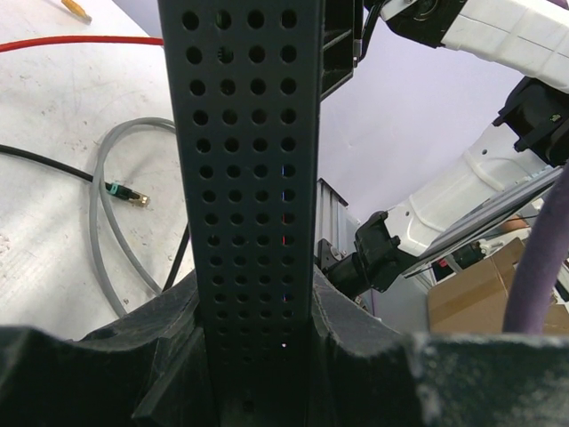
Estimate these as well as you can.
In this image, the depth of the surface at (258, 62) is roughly 0.069 m.
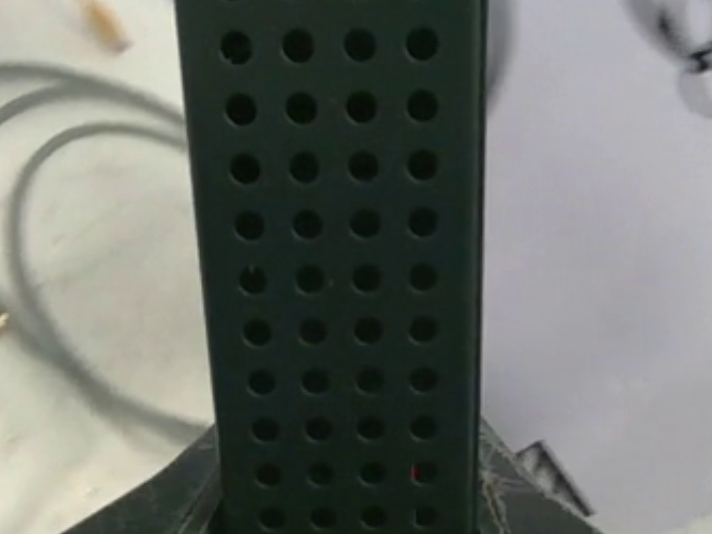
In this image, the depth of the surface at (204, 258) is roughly 0.081 m.
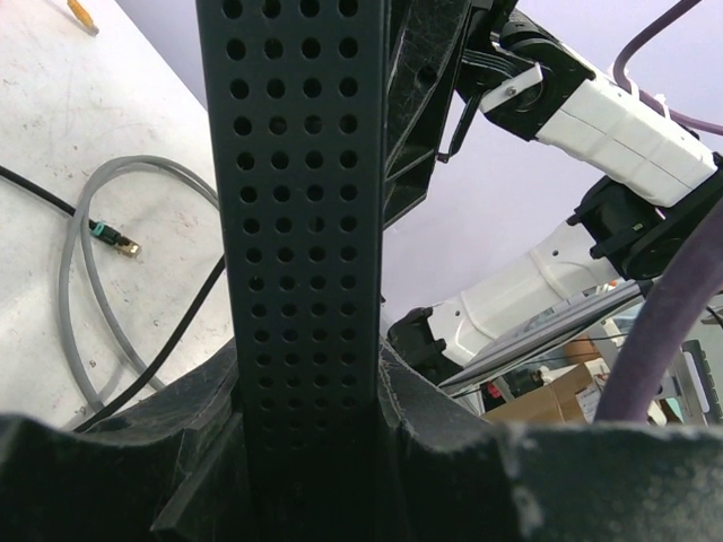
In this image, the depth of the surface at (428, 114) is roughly 0.224 m.
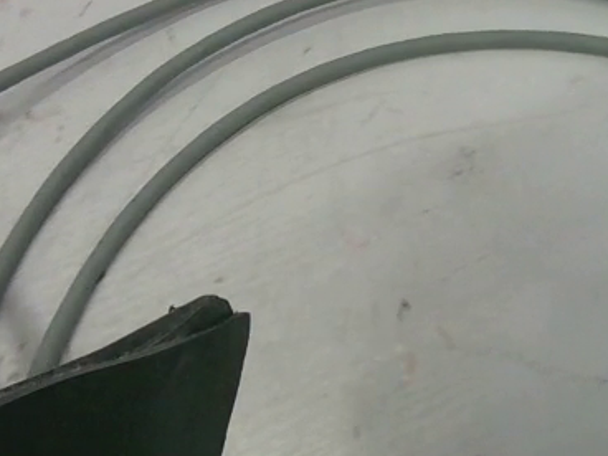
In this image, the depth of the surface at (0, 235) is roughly 0.280 m.
